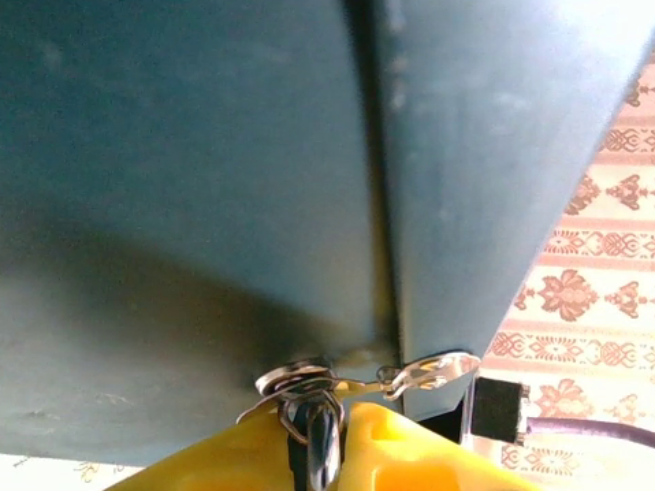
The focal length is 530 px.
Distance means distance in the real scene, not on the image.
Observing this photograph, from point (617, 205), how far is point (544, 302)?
0.524ft

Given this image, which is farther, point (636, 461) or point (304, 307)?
point (636, 461)

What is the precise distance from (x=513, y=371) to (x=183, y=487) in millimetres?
703

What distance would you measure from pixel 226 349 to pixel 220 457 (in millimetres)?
15

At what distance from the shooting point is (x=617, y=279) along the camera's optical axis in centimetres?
70.2

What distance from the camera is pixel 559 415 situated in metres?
0.690

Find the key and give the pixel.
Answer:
(317, 464)

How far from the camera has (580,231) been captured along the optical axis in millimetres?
717

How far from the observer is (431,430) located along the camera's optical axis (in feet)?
0.667

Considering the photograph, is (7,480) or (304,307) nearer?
(304,307)

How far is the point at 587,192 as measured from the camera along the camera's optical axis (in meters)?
0.723

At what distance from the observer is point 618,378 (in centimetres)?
68.5

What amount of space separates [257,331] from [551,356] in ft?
2.328

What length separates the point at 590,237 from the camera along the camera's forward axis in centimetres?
71.4

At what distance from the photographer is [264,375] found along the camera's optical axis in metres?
0.086

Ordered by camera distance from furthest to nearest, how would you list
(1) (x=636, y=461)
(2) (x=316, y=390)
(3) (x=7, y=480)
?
(1) (x=636, y=461) → (3) (x=7, y=480) → (2) (x=316, y=390)

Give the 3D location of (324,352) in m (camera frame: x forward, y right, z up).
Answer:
(0.081, -0.001, -0.016)

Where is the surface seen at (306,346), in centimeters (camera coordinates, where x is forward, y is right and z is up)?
(7.8, -0.3, -1.5)
